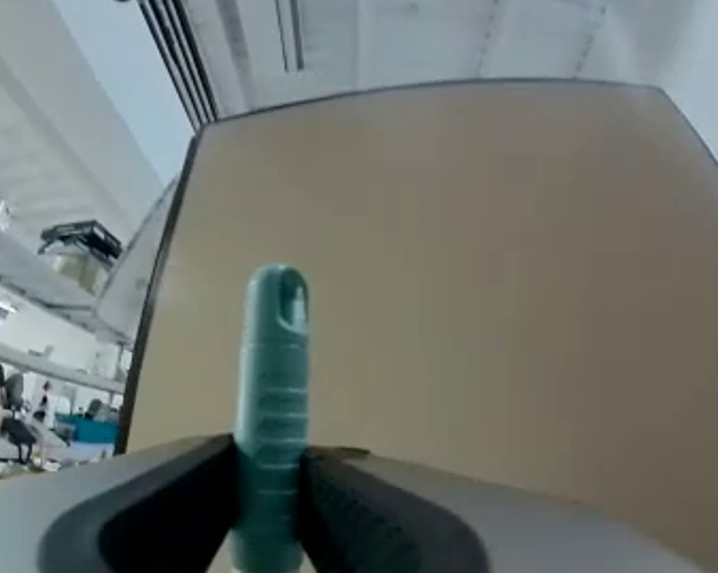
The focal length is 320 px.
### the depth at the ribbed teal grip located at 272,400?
~9.2 centimeters

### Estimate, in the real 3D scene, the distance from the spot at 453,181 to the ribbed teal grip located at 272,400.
~37.8 centimeters

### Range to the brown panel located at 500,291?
~33.6 centimeters

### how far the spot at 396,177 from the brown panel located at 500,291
~18.7 centimeters

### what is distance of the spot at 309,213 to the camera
~39.3 centimeters

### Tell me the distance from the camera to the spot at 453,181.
~40.0 centimeters

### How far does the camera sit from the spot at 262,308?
~9.4 centimeters

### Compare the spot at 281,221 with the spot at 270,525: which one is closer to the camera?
the spot at 270,525

